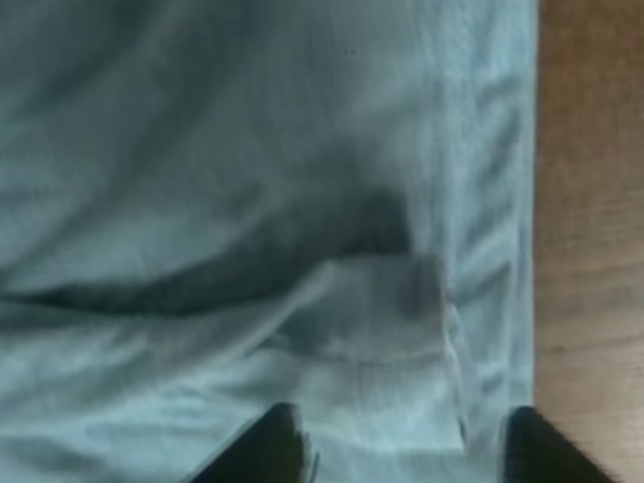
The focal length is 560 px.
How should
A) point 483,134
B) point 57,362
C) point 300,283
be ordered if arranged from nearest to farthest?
1. point 483,134
2. point 300,283
3. point 57,362

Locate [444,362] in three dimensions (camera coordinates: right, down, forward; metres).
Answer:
(0.030, 0.029, 0.132)

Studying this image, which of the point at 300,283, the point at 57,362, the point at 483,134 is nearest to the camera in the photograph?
the point at 483,134

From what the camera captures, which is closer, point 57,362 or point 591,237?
point 591,237

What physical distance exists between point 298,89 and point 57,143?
0.220 ft

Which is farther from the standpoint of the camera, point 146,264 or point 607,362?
point 146,264

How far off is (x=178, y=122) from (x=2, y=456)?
117 millimetres

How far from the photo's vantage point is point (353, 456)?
151 millimetres

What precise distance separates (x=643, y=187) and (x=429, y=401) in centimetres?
7.2

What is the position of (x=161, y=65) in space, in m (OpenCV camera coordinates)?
(-0.038, -0.043, 0.141)

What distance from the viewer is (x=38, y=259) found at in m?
0.164

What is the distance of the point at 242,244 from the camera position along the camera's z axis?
0.483 ft

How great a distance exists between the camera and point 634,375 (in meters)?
0.128

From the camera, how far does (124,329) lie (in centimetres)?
15.9

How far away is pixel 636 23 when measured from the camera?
0.109m

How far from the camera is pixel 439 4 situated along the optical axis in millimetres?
118

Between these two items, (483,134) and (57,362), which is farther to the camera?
(57,362)

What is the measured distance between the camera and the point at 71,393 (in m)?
0.166

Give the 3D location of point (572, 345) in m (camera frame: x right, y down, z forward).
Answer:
(0.062, 0.026, 0.130)

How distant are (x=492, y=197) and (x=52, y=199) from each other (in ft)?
0.378

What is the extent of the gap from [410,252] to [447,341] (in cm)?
2.3

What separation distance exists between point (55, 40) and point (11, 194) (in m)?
0.044

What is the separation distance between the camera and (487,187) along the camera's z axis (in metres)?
0.125
